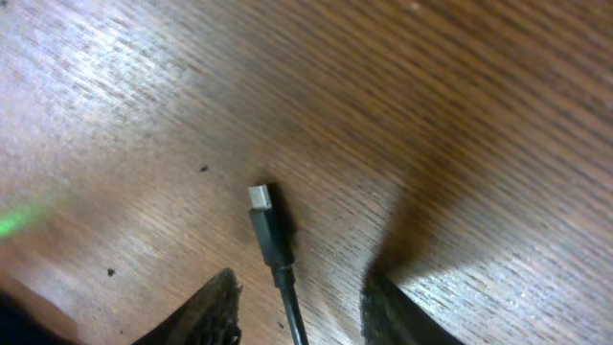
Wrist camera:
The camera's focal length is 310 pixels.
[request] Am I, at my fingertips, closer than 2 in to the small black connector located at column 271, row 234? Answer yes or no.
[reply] yes
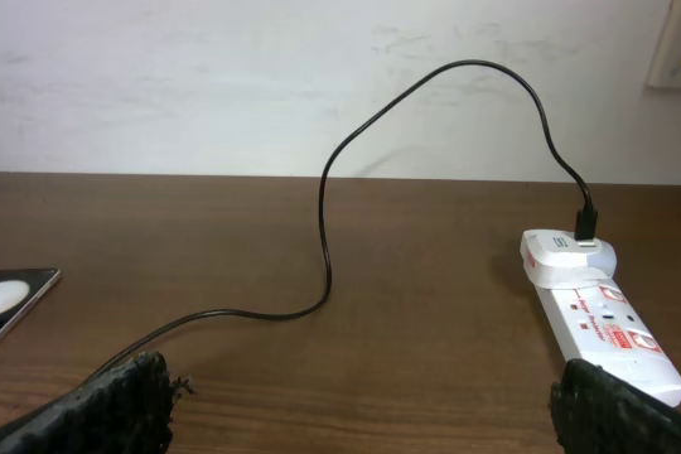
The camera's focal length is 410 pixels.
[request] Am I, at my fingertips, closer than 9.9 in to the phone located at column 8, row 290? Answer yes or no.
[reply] no
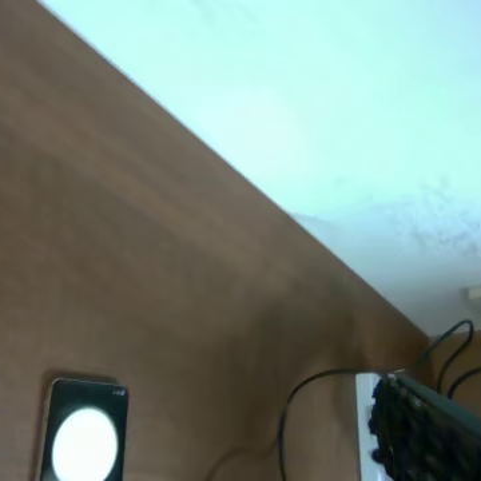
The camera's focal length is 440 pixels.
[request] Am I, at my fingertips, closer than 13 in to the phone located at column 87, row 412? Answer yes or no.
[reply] yes
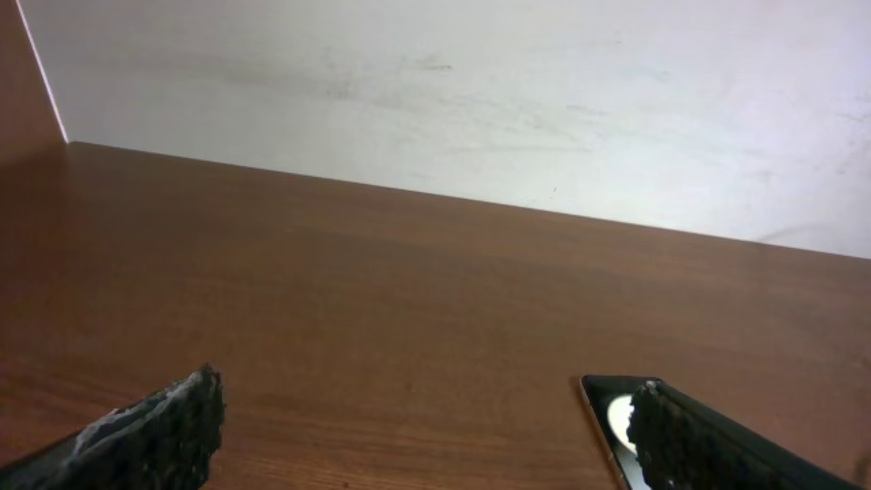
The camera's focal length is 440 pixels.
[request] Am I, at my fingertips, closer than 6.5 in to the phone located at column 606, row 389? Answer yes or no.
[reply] no
